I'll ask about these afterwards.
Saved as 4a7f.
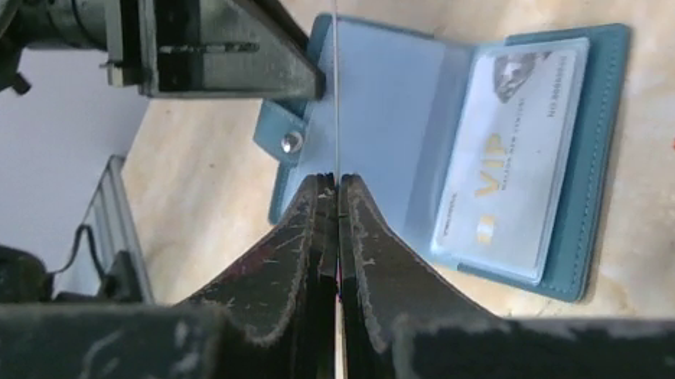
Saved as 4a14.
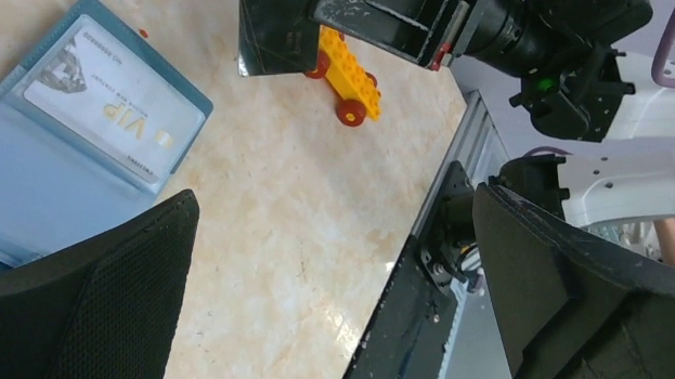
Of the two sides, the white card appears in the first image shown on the right.
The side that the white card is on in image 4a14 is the left.
